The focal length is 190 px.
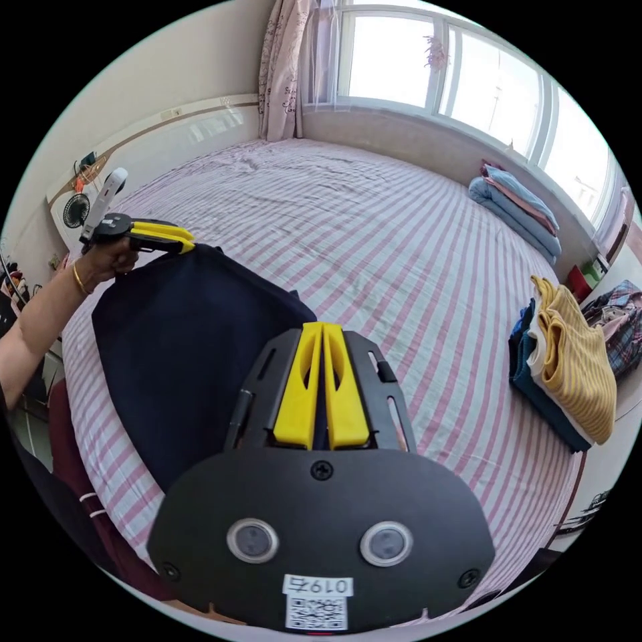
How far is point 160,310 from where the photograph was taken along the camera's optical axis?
27.1 centimetres

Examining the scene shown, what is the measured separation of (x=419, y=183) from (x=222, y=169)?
1.15 m

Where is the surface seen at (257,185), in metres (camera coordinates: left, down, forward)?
(0.275, -0.585, 0.629)

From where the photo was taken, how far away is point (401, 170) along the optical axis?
0.83 metres

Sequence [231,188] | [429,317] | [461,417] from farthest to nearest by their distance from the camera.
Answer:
[231,188], [429,317], [461,417]

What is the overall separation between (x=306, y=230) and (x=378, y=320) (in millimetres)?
294

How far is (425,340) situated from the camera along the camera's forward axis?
288 mm

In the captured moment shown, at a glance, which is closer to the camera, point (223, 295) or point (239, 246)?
point (223, 295)

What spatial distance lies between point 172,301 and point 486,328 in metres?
0.63

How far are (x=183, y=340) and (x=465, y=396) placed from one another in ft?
1.52

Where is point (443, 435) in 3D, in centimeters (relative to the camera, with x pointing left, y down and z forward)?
(-17.1, 15.6, 20.7)

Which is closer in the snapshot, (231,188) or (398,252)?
(398,252)

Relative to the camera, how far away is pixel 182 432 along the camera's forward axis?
186 millimetres

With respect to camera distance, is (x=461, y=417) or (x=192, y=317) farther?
(x=192, y=317)

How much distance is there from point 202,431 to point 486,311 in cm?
57.7

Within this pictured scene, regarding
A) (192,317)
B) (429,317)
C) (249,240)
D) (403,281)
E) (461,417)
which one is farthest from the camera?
(249,240)

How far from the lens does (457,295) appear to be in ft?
1.14

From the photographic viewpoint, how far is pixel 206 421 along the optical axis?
0.667 feet

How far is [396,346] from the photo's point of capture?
0.926 ft

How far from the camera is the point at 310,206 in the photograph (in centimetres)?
50.4

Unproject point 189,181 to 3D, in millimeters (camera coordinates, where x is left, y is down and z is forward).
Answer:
(808, -866, 750)

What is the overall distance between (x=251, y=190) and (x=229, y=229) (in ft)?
1.02

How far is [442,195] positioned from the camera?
0.68m
